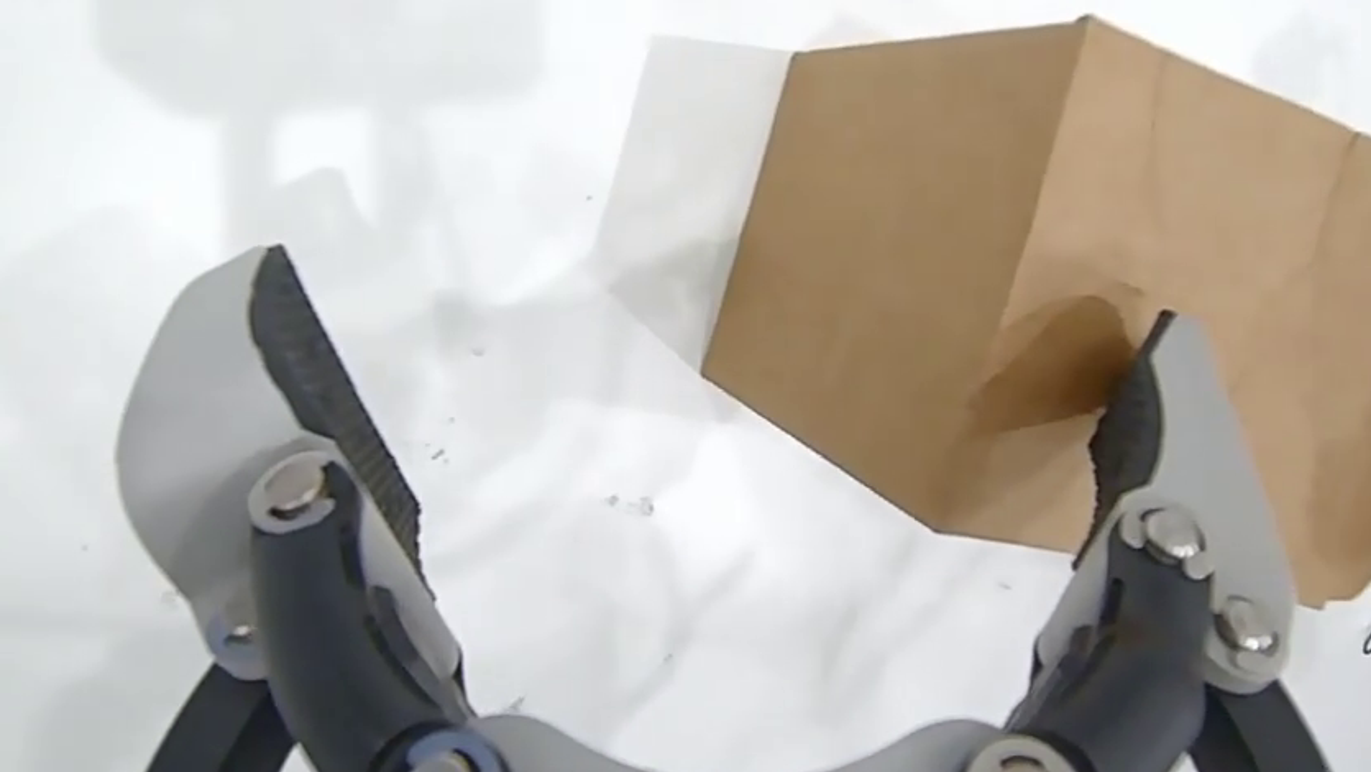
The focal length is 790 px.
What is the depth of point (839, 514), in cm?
21.3
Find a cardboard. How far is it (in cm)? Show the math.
Pixel: (972, 225)
Endpoints: (1006, 540), (1179, 58)
Apparent size = √((1179 − 1006)² + (540 − 58)²) = 512 px
Actual size ≈ 7.9 cm
Distance from the camera = focal length × actual size / apparent size = 790 × 7.9 / 512 = 12.2 cm
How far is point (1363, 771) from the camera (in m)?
2.48
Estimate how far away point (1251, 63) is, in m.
0.27
